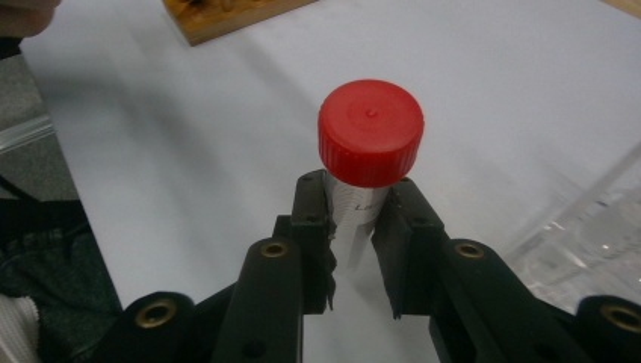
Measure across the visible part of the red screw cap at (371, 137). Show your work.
Physical span: about 1.9 cm
Opposite edges: (371, 80), (371, 186)
Apparent span = 186 - 80 = 106 px
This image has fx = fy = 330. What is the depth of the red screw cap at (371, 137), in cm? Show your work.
Distance = focal length * physical span / apparent span = 330 * 1.9 / 106 = 5.9 cm
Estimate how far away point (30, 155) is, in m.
1.033
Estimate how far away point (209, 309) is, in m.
0.062
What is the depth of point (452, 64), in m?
0.288
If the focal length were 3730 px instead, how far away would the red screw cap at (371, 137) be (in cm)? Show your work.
Distance = focal length * physical span / apparent span = 3730 * 1.9 / 106 = 66.9 cm
